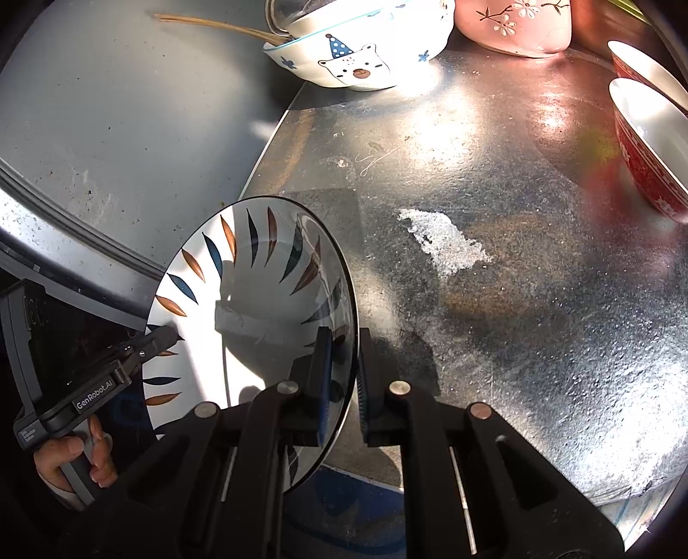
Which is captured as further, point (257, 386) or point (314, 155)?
point (314, 155)

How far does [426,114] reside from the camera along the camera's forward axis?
172 mm

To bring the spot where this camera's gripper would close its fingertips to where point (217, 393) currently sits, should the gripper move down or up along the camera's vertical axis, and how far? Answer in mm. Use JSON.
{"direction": "down", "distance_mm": 47}

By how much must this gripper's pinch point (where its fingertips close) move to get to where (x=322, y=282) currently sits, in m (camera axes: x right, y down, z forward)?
(-0.010, -0.032, 0.008)

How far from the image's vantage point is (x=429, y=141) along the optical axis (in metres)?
0.160

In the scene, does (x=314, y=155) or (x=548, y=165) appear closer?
(x=548, y=165)

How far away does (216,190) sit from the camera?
26.7 cm

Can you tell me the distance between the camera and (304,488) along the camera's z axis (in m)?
0.116

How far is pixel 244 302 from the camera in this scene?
0.175 meters

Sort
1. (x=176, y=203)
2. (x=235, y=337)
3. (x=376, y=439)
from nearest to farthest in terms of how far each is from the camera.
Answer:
(x=376, y=439) → (x=235, y=337) → (x=176, y=203)

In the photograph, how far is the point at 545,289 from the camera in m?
0.097

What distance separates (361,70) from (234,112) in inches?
7.27

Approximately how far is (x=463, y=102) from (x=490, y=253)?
0.136 meters

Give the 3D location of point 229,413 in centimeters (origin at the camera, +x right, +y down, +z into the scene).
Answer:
(-3.5, 4.5, 7.1)

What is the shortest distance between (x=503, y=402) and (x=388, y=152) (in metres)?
0.170

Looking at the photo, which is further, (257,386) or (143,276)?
(143,276)

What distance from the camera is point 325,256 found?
130mm

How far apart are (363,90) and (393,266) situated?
0.638ft

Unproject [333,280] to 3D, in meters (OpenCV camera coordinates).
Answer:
(-0.004, 0.003, 0.125)

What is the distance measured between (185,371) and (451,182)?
9.26 inches

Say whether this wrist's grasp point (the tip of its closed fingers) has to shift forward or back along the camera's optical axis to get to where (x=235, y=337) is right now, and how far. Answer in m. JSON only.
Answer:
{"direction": "forward", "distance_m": 0.040}

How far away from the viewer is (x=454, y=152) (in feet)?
0.486

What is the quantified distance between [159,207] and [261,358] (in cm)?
18.6

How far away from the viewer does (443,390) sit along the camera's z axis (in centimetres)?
10.5

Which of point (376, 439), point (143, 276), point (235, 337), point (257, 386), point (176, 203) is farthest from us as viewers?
point (176, 203)

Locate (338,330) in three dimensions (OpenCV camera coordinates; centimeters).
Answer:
(-0.1, 2.5, 11.6)

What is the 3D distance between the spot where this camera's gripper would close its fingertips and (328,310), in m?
0.020
